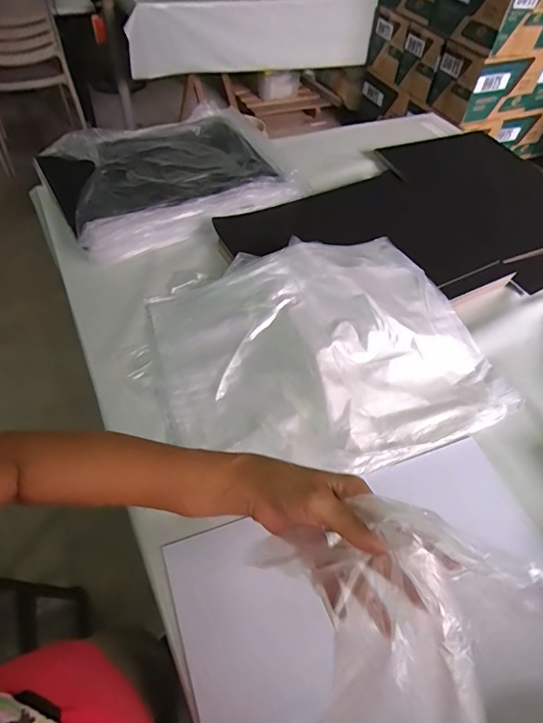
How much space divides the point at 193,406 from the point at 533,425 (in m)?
0.58

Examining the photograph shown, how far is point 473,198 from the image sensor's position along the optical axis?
1279 mm

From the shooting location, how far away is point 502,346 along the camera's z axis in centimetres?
84.0

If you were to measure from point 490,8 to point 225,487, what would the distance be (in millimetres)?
2658

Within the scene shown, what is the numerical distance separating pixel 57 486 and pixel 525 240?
1467 millimetres

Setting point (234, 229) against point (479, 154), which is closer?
point (234, 229)

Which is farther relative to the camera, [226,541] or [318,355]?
[318,355]

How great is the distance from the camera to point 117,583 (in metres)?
1.29

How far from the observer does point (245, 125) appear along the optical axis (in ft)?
4.10

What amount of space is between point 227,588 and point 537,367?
2.224 feet

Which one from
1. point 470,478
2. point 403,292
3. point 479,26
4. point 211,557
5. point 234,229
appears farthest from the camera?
point 479,26

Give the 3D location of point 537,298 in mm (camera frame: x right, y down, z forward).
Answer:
(573, -135, 935)

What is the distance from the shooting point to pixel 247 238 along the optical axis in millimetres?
1009

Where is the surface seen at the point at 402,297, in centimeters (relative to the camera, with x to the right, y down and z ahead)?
(25.4, -12.4, 84.2)

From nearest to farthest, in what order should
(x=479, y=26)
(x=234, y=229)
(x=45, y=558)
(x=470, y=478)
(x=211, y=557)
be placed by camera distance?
(x=211, y=557), (x=470, y=478), (x=234, y=229), (x=45, y=558), (x=479, y=26)

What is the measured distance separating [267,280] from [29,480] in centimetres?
58.5

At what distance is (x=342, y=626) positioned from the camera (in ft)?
0.96

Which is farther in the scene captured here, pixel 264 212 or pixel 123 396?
pixel 264 212

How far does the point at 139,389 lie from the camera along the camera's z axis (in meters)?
0.73

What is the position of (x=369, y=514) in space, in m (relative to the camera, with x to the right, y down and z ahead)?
(0.068, 0.106, 0.300)

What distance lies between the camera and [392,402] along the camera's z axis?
2.418ft

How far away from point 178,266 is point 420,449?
604 mm

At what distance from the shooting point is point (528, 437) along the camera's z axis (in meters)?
0.73
